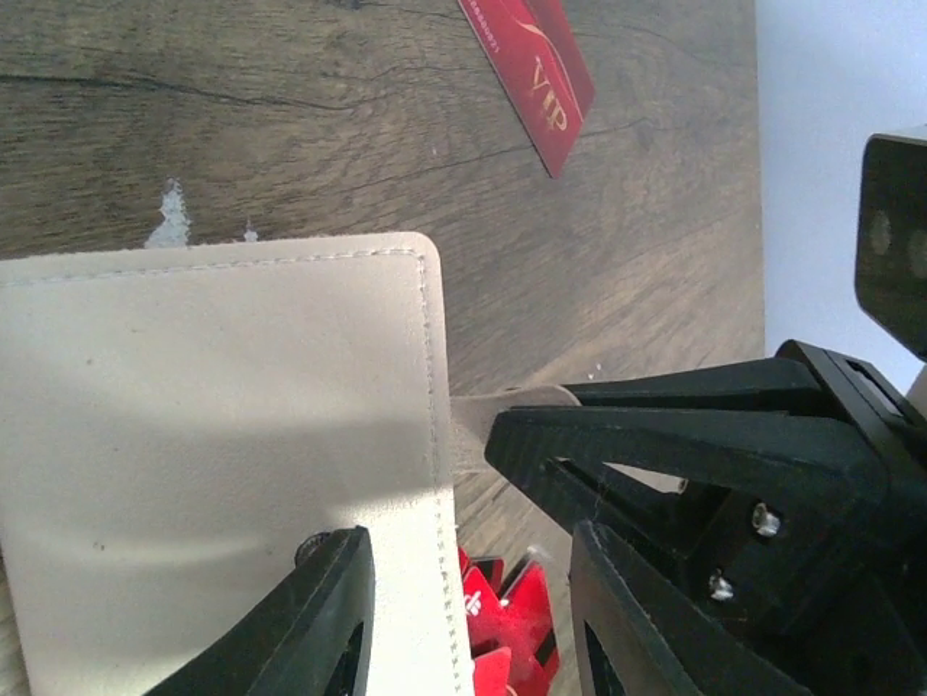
Prompt: Determine the lateral and vertical displacement of the end effector required to align it with the red credit card at (526, 36) in the end effector's frame.
Response: 0.020m right / 0.089m up.

Prompt: Along the tool's pointing axis, how far past the tip is the red credit card at (526, 36)?
Response: Roughly 0.157m.

